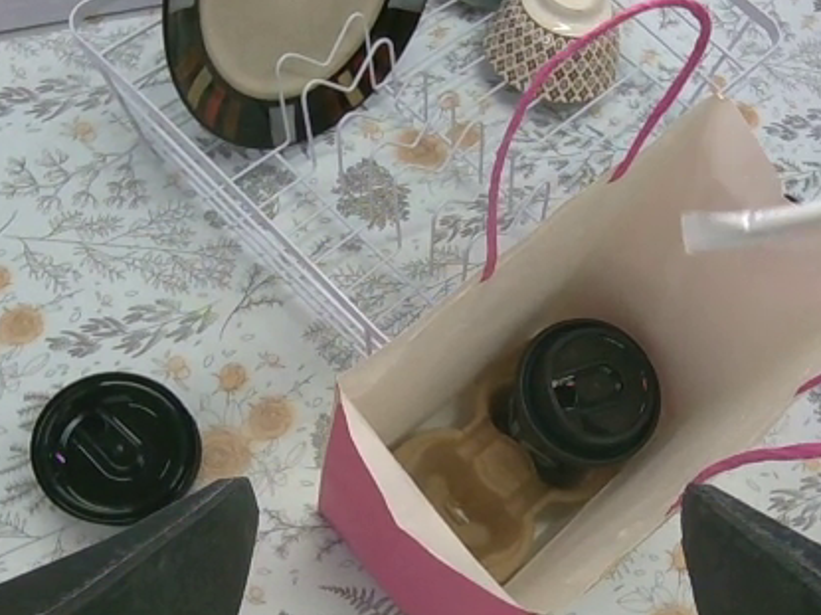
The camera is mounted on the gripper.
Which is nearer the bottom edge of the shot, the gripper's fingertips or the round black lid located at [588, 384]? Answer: The gripper's fingertips.
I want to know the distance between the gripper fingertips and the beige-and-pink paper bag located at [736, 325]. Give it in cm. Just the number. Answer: 29.8
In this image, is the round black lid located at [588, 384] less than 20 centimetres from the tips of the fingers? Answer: No.
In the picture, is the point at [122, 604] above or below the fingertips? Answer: Below.
